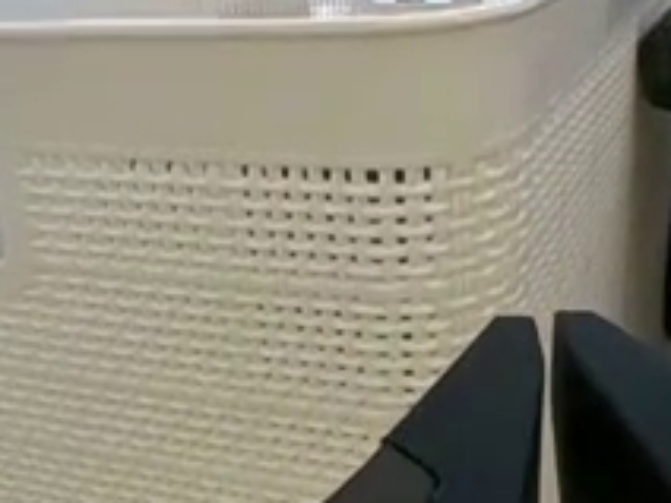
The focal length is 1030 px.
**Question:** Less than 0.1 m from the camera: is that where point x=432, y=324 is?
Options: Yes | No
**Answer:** No

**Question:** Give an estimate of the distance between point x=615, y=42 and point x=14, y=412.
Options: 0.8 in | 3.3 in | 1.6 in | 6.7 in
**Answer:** 6.7 in

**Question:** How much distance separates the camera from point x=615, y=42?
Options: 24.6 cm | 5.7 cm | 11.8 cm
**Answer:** 24.6 cm

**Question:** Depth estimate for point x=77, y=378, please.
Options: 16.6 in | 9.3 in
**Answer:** 9.3 in

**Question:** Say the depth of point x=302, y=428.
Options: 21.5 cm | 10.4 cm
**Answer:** 21.5 cm

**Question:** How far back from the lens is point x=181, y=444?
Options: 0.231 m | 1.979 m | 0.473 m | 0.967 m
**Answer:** 0.231 m

